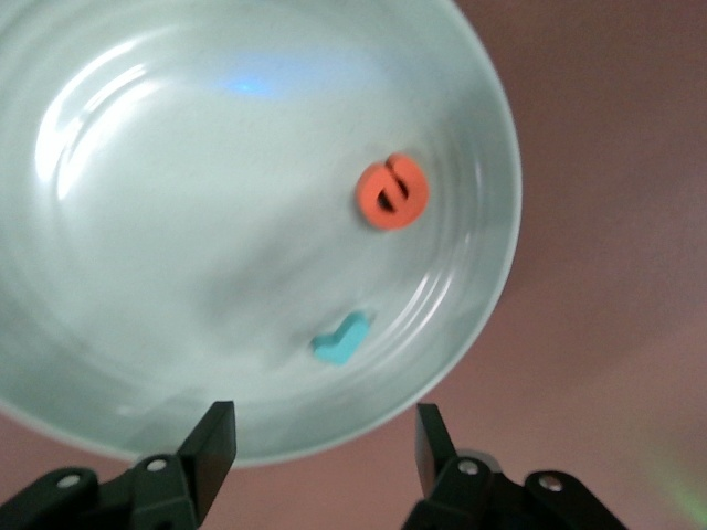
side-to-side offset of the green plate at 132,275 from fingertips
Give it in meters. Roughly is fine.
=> About 0.07m left.
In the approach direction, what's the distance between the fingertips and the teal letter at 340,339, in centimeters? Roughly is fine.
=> Roughly 2cm.
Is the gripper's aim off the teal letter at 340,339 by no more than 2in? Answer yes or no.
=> Yes.
